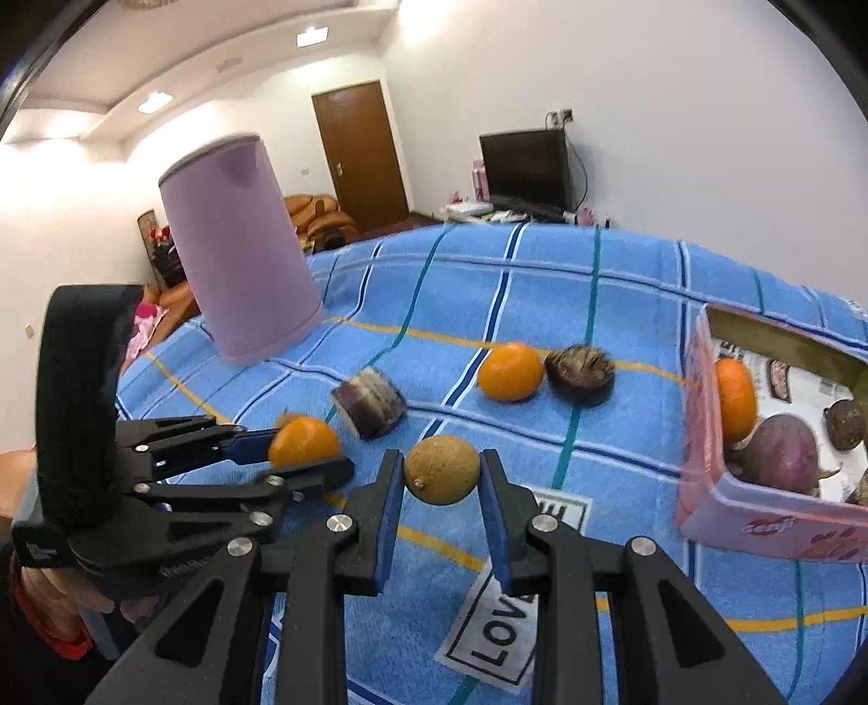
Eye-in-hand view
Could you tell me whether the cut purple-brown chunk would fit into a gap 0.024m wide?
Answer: No.
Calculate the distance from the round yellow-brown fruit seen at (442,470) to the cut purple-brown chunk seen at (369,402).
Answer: ~0.098m.
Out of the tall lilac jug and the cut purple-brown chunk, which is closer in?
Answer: The cut purple-brown chunk.
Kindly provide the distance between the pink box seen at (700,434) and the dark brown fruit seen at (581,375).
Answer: ~0.081m.
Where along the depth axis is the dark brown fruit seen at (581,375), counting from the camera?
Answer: ~0.186m.
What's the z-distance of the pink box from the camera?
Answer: ~0.124m.
